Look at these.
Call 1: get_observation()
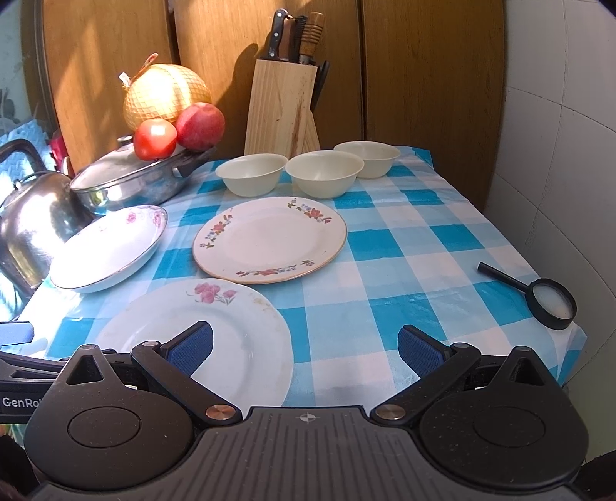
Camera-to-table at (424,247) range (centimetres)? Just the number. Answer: 30.8
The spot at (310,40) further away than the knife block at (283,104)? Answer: no
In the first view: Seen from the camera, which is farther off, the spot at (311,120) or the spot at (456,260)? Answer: spot at (311,120)
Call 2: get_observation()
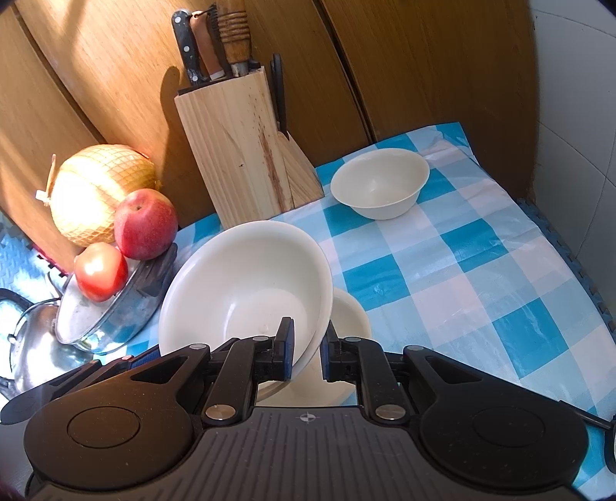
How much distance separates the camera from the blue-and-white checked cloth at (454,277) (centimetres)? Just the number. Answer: 24.2
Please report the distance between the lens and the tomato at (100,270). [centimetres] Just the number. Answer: 26.3
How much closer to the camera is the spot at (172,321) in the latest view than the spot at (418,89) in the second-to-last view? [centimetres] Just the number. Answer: 34.9
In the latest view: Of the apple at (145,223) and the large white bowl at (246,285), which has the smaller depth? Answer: large white bowl
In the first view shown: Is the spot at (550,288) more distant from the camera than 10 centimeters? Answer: yes
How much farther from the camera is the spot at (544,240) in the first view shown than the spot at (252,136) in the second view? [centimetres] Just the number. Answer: 15.7
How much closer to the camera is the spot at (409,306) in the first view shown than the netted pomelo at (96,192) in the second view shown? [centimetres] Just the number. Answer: 3.7
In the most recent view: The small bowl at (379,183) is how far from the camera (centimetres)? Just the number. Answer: 34.8
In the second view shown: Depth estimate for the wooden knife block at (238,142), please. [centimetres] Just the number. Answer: 32.5
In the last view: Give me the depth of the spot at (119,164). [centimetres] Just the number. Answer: 30.2
